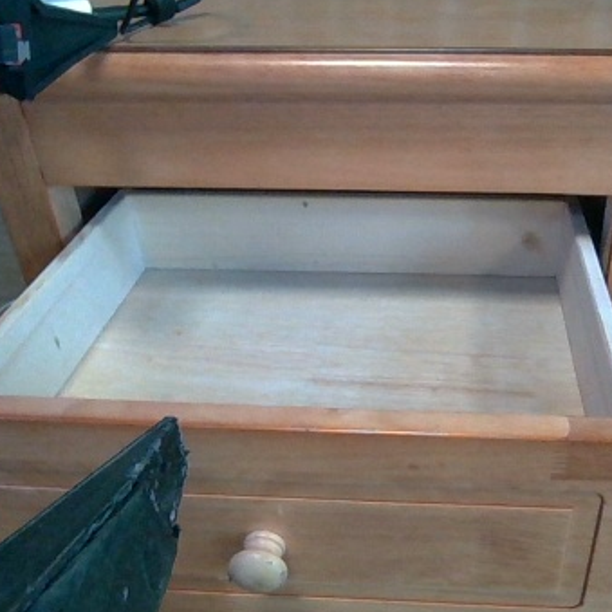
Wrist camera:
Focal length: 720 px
- Along the approach direction, how far is the open drawer at 334,340 past the fingertips? (Unit: mm)
- 337 mm
- How far sideways must you move the gripper to be aligned with the open drawer at 334,340? (Unit: mm)
- left 60 mm
